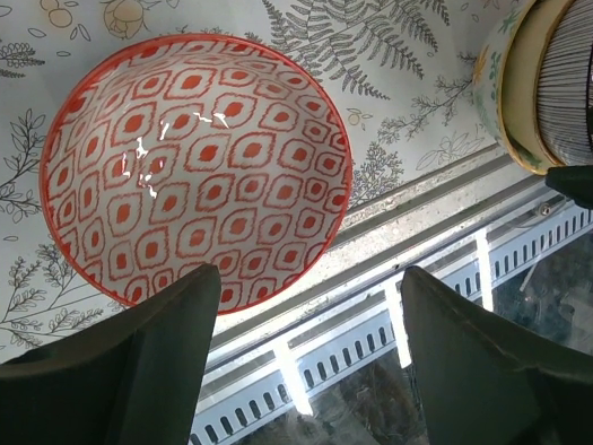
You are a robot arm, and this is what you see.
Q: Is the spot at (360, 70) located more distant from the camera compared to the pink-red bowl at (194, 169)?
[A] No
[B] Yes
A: B
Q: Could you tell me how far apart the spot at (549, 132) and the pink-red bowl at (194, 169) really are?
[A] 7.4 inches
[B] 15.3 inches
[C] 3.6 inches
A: A
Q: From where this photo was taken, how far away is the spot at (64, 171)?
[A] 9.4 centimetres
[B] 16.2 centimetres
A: B
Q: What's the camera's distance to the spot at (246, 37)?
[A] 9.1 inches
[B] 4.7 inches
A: A
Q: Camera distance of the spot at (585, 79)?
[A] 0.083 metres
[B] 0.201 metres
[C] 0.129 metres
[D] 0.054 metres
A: B
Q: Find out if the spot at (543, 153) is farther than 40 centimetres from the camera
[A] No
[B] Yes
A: A
